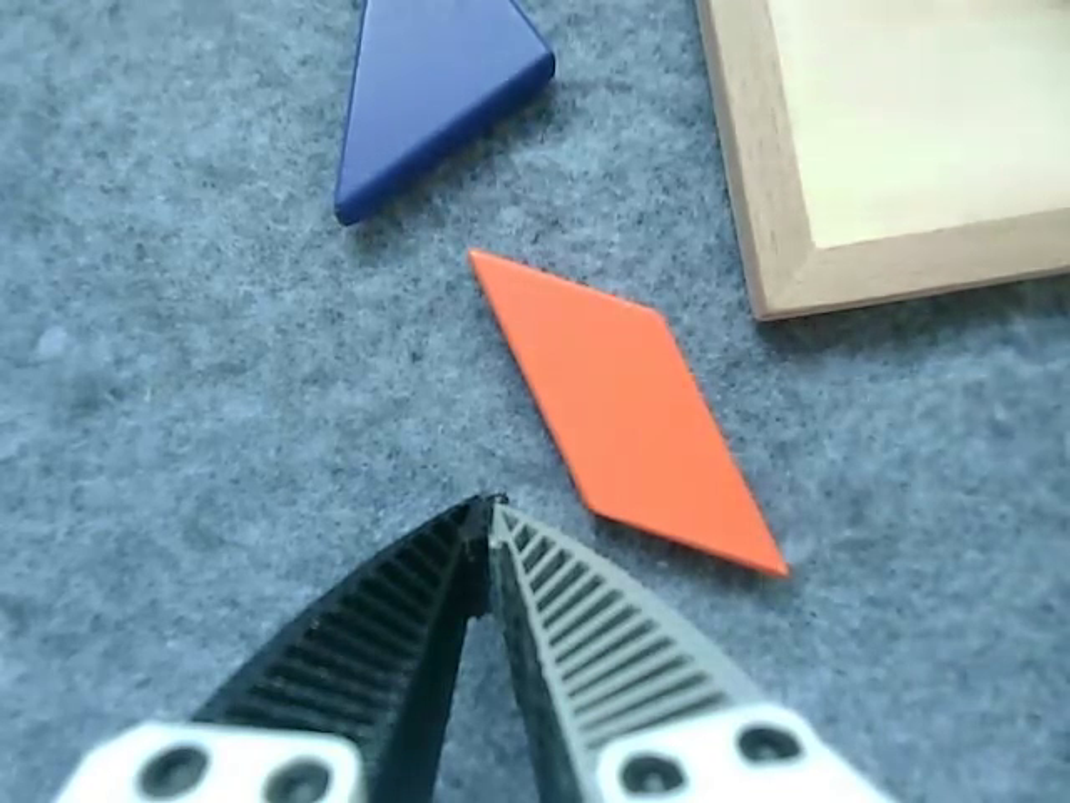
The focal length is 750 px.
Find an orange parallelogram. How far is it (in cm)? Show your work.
Position in the image: (627, 410)
Edge pixels: (557, 447), (694, 379)
Size in pixels = √((694 - 557)² + (447 - 379)²) = 153 px
True size ≈ 2.5 cm
Depth = focal length × true size / size in pixels = 750 × 2.5 / 153 = 12.3 cm
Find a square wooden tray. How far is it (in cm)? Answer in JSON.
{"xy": [761, 186], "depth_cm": 12.4}
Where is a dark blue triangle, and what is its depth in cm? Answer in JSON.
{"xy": [427, 92], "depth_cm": 12.7}
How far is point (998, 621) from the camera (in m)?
0.128
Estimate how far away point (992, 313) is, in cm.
13.0
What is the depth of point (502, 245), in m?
0.134
